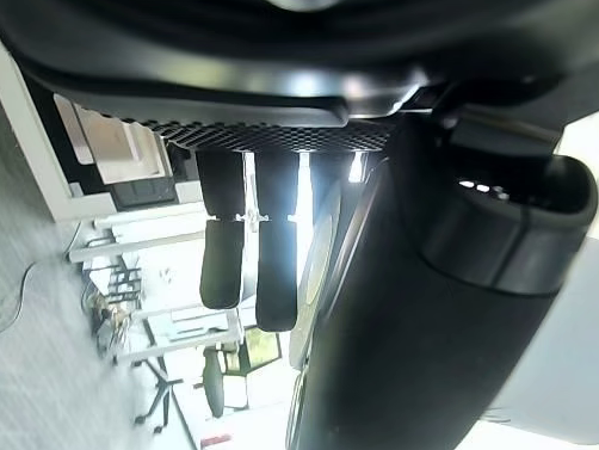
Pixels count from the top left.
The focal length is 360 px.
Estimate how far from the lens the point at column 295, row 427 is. Looks like 101 millimeters.
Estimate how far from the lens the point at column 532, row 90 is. Looks like 59 millimeters.
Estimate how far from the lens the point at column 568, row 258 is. Looks like 64 millimeters.
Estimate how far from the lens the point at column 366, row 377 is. Looks like 82 millimeters.
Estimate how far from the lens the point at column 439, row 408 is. Looks like 81 millimeters.
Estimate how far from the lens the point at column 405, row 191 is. Looks like 68 millimeters.
